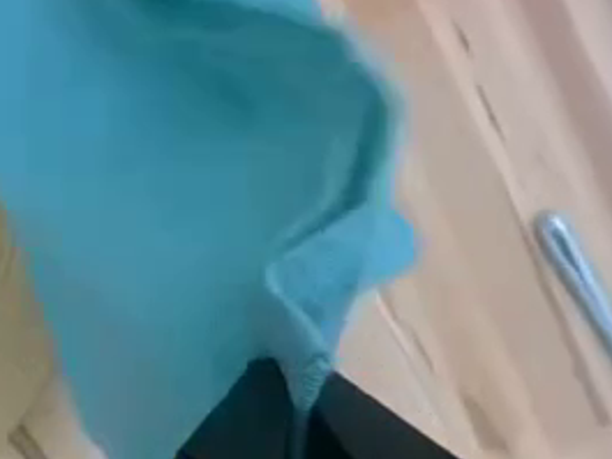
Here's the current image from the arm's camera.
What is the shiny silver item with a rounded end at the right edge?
A metal rod-like item, possibly a utensil handle.
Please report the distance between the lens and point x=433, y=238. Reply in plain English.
The range from the camera to point x=433, y=238 is 41.0cm.
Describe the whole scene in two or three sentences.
A blue-teal cloth fills much of the left and centre of the view, with dark gripper tips at the bottom edge touching it. Beneath it is a light wooden surface with visible grooves. A shiny metal rod-like item, perhaps a utensil handle, lies partly in view on the right.
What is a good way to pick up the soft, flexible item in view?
Pinch a fold of it gently.
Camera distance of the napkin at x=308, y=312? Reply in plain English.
The napkin at x=308, y=312 appears at a camera distance of 10.5cm.
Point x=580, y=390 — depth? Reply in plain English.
Point x=580, y=390 lies at roughly 43.2cm from the camera.
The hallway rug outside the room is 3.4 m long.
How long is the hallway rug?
The hallway rug is 3.4 m long.
